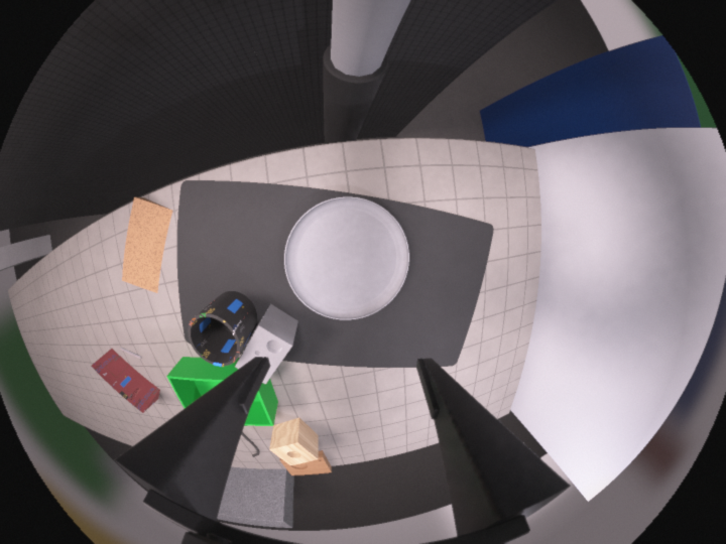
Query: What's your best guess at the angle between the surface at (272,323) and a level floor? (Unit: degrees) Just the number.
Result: 90
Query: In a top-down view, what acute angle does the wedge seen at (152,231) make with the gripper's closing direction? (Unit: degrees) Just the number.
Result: 65
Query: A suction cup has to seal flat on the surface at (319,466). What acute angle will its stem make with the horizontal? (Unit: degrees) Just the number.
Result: 90
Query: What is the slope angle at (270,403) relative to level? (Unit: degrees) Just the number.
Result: 90
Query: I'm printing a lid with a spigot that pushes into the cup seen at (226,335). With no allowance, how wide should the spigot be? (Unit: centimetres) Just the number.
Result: 6.4
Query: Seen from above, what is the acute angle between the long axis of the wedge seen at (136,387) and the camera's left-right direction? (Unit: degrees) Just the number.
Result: 37
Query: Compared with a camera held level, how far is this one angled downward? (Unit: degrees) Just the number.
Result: 74
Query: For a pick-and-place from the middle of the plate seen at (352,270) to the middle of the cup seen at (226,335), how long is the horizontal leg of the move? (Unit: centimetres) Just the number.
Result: 18.3
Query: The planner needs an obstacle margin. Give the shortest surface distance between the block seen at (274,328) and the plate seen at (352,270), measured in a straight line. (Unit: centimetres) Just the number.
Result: 3.1
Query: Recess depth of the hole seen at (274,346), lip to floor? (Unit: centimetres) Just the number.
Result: 0.8
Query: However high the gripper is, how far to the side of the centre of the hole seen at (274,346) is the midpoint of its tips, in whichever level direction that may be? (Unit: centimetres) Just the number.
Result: 11.2
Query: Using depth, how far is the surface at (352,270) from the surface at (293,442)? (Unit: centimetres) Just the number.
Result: 30.9
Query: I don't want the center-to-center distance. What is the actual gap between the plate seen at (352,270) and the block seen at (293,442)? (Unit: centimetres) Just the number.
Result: 22.7
